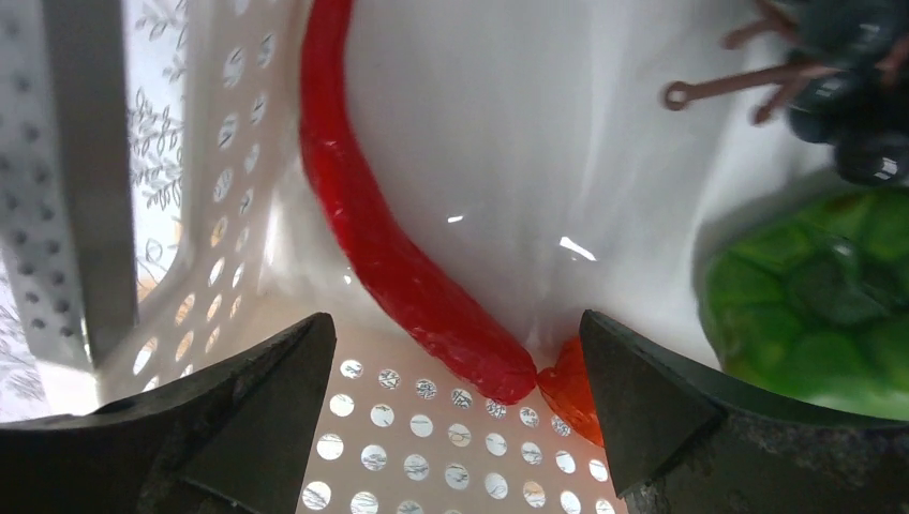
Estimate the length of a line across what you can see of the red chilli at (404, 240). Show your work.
Real size ≈ 12.3 cm
Endpoints: (304, 38), (478, 389)
Size in pixels = √((478 - 304)² + (389 - 38)²) = 392 px
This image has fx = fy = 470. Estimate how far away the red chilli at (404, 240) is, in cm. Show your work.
Distance from the camera = focal length × real size / size in pixels = 470 × 12.3 / 392 = 14.7 cm
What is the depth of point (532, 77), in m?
0.127
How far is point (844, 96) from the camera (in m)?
0.106
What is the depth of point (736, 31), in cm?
11.6
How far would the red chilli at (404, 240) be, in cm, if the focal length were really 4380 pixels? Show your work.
Distance from the camera = focal length × real size / size in pixels = 4380 × 12.3 / 392 = 137.4 cm
